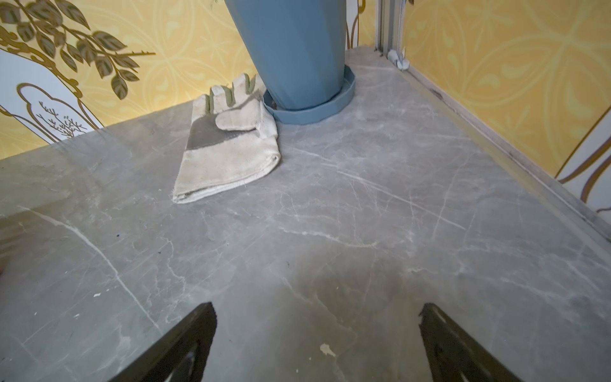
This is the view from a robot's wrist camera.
In this picture, how far from the camera is point column 129, row 22?
=> around 35.7 cm
what's the real distance point column 118, row 163 to point column 247, row 363
=> around 35.1 cm
Report the point-to-point distance between point column 258, row 289 and point column 426, row 124.
=> around 24.2 cm
i need the depth for point column 426, row 124
=> around 25.0 cm
Tell which is farther away: point column 118, row 163 or point column 266, row 361.
=> point column 118, row 163
